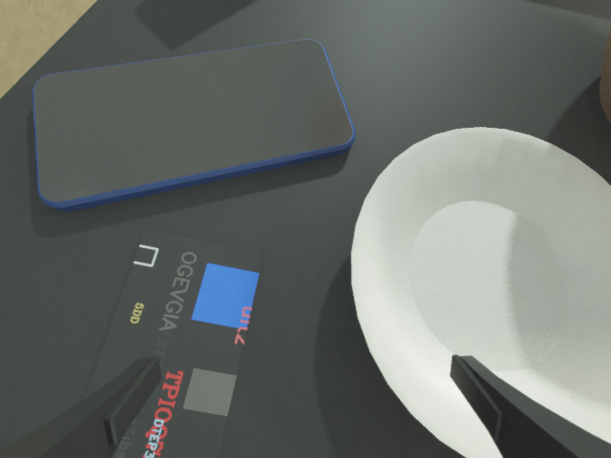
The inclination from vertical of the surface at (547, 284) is 90 degrees.
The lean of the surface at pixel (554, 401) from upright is 59 degrees.
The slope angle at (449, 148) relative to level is 31 degrees.
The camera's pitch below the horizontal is 74 degrees.
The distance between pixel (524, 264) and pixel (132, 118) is 19.8cm.
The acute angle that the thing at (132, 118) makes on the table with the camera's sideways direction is 16 degrees.
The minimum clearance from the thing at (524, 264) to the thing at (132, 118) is 2.5cm.
